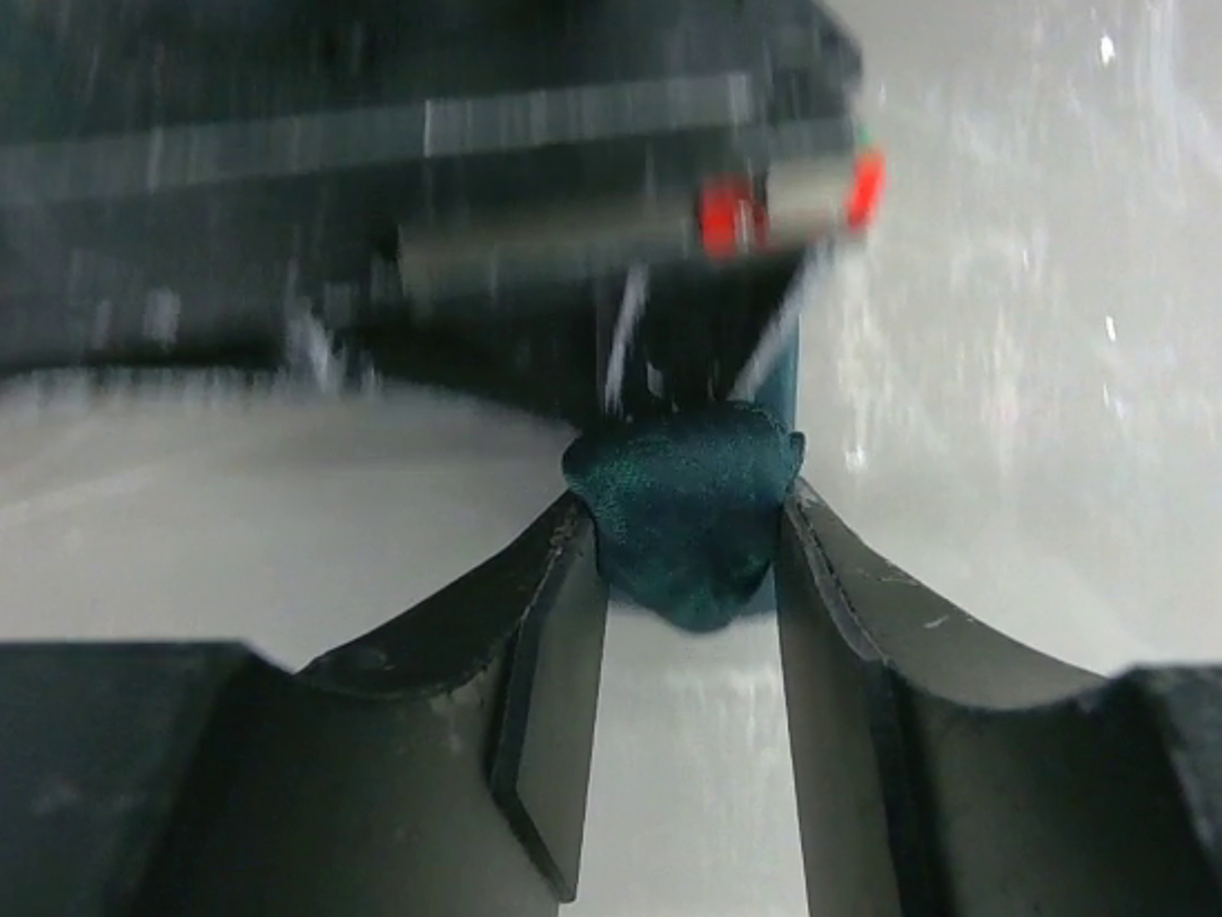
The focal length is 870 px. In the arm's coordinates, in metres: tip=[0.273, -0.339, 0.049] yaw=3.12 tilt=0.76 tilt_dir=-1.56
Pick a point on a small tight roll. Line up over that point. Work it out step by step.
Small tight roll: pixel (684, 519)
Where the gripper would land: (689, 498)
Gap right in the image ≈ 0.000 m
Gap up in the image ≈ -0.001 m
Image right, in the arm's axes = (cos(yaw), sin(yaw)) = (cos(3.12), sin(3.12)) = (-1.000, 0.022)
Image up, in the arm's axes = (-sin(yaw), cos(yaw)) = (-0.022, -1.000)
Move = gap right × image right + gap up × image up = 0.000 × (-1.000, 0.022) + (-0.001) × (-0.022, -1.000) = (0.000, 0.001) m
Goal = tip + move = (0.273, -0.339) + (0.000, 0.001) = (0.273, -0.338) m
Length of the move = √(0.000² + 0.001²) = 0.001 m
Already lined up (within 0.02 m)? 0.001 < 0.02, so yes
